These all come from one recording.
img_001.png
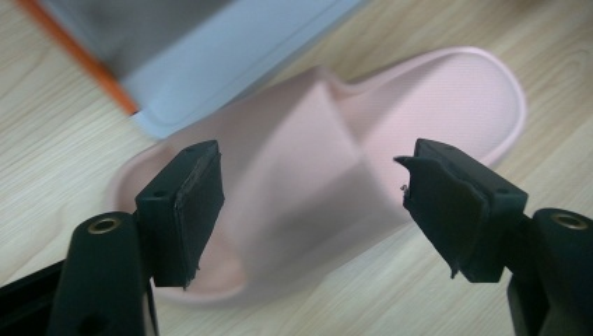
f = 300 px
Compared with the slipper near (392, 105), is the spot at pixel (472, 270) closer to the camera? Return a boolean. True
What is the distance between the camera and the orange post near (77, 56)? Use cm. 15 centimetres.
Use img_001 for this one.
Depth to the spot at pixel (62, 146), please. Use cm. 19 centimetres.
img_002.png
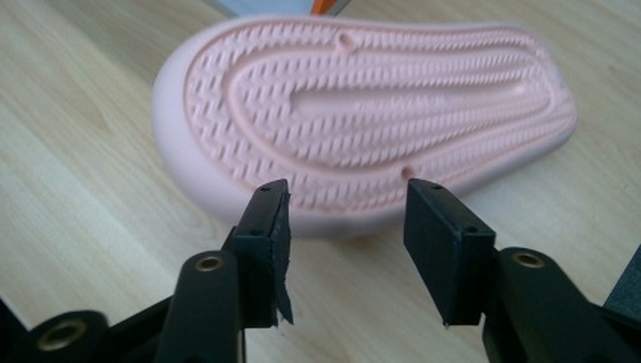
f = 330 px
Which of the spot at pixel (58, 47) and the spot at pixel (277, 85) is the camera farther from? The spot at pixel (58, 47).
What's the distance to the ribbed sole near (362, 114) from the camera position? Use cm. 15 centimetres.
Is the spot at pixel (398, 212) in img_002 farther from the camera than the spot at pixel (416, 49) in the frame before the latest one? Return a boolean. False
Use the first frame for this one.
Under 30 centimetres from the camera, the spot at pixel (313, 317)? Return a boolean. True
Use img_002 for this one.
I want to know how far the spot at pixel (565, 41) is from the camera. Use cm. 26 centimetres.
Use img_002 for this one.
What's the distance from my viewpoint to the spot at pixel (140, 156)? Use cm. 24 centimetres.
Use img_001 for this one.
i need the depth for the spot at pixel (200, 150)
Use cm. 10 centimetres.
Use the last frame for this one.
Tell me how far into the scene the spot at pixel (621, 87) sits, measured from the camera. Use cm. 25 centimetres.
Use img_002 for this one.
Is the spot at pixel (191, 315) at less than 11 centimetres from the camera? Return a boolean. True
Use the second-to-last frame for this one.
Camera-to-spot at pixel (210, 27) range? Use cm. 21 centimetres.
